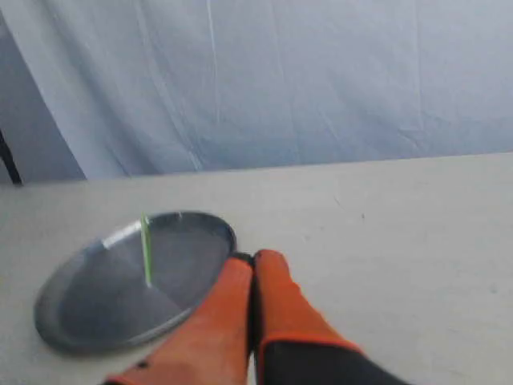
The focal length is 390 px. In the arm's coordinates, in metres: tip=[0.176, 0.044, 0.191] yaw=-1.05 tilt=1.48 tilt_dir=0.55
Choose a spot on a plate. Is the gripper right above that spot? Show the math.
Plate: pixel (97, 297)
Going straight down, the gripper lands: below the picture
Gap right in the picture ≈ -0.257 m
Gap up in the picture ≈ 0.288 m
Picture right, in the arm's axes = (cos(yaw), sin(yaw)) = (cos(-1.05), sin(-1.05)) = (0.498, -0.867)
Picture up, in the arm's axes = (-sin(yaw), cos(yaw)) = (0.867, 0.498)
Move = gap right × picture right + gap up × picture up = -0.257 × (0.498, -0.867) + 0.288 × (0.867, 0.498) = (0.122, 0.366) m
New position = tip + move = (0.176, 0.044) + (0.122, 0.366) = (0.298, 0.410) m
Length of the move = √(0.122² + 0.366²) = 0.386 m
Lined up (within 0.02 m)? 0.386 ≥ 0.02, so no
